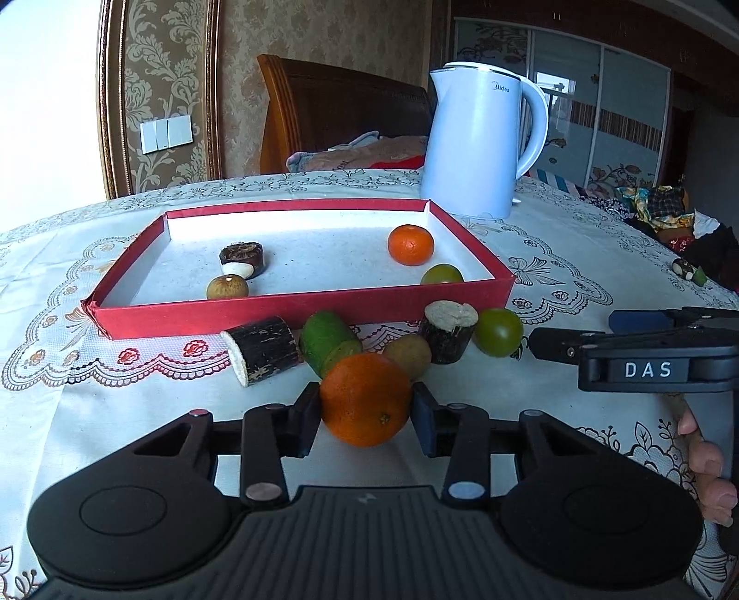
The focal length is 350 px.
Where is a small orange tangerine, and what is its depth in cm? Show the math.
Position in the image: (410, 245)
Endpoints: (387, 245), (434, 245)
Apparent size = 434 − 387 = 47 px
Physical size ≈ 4.4 cm
Distance from the camera = focal length × physical size / apparent size = 350 × 4.4 / 47 = 32.8 cm
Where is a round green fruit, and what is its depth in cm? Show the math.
Position in the image: (499, 333)
Endpoints: (494, 357), (502, 308)
Apparent size = √((502 − 494)² + (357 − 308)²) = 50 px
Physical size ≈ 3.3 cm
Distance from the camera = focal length × physical size / apparent size = 350 × 3.3 / 50 = 23.1 cm
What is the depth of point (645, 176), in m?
2.440
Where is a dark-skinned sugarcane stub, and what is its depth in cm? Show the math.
Position in the image: (261, 350)
Endpoints: (252, 323), (272, 375)
Apparent size = √((272 − 252)² + (375 − 323)²) = 56 px
Physical size ≈ 3.1 cm
Distance from the camera = focal length × physical size / apparent size = 350 × 3.1 / 56 = 19.4 cm
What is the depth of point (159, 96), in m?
0.699
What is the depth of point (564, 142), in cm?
282.6
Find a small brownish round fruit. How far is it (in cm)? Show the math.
Position in the image: (409, 354)
Endpoints: (394, 339), (426, 369)
Apparent size = √((426 − 394)² + (369 − 339)²) = 44 px
Physical size ≈ 2.6 cm
Distance from the camera = focal length × physical size / apparent size = 350 × 2.6 / 44 = 20.7 cm
